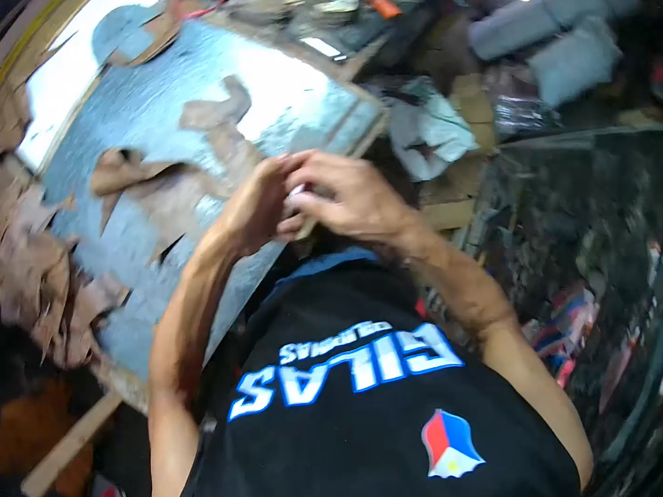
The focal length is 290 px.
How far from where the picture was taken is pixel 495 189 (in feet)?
4.75

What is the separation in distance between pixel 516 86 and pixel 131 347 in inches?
93.58

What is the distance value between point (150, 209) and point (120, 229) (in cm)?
8.5

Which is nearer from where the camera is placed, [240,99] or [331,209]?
[331,209]

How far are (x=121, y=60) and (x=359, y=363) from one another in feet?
2.65

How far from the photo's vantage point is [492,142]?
1.39m

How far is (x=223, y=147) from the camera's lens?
481 mm

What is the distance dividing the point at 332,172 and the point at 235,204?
10.2 centimetres

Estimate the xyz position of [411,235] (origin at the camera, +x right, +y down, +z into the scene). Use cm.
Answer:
(8.3, -1.4, 29.2)

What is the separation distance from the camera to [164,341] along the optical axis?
28.8 cm

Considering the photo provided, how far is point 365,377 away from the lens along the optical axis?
0.24 m

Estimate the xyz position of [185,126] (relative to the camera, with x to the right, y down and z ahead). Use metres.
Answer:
(-0.289, -0.249, 0.489)

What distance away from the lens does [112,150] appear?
0.41 metres

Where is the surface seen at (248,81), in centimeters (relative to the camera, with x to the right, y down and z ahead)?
(-16.3, -34.3, 50.1)

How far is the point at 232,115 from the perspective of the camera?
0.48 meters

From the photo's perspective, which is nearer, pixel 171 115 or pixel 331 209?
pixel 331 209

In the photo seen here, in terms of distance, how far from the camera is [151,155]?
1.584 ft

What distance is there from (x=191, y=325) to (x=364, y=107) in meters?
0.48

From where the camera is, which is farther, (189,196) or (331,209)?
(189,196)

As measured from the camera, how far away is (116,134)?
477mm

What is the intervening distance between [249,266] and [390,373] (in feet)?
1.17
